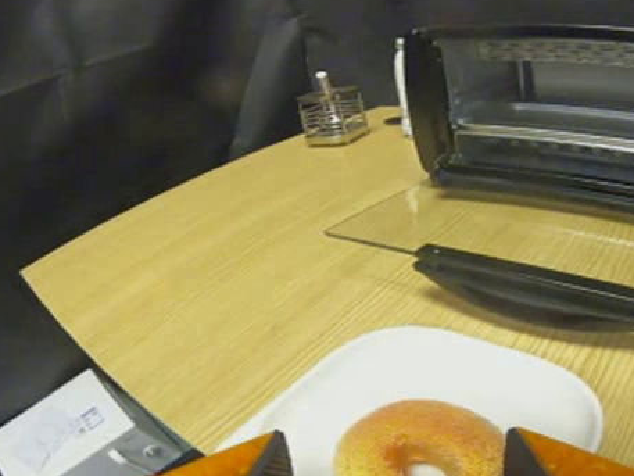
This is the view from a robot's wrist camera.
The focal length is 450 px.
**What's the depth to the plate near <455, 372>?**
Approximately 20.8 cm.

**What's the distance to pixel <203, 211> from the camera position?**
It's 52.4 cm away.

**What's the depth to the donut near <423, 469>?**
Estimated at 16.5 cm.

